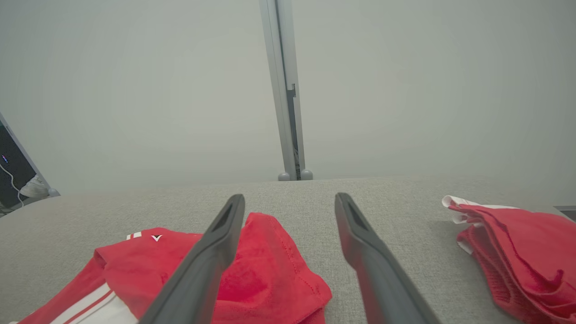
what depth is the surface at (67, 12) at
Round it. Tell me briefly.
Somewhere near 60cm.
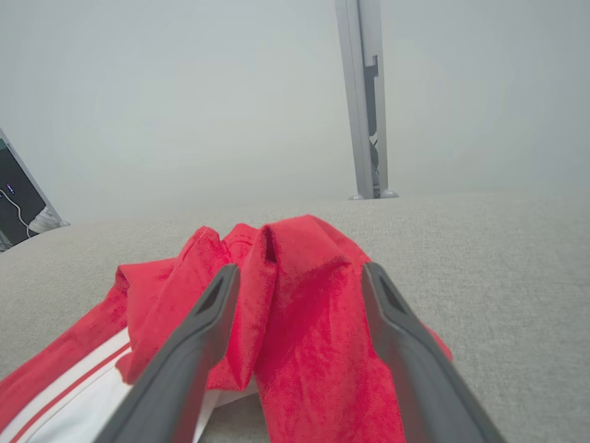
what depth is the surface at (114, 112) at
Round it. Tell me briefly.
Somewhere near 75cm.
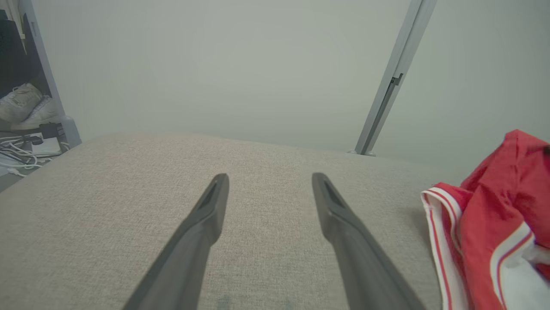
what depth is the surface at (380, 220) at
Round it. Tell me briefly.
Somewhere near 25cm.
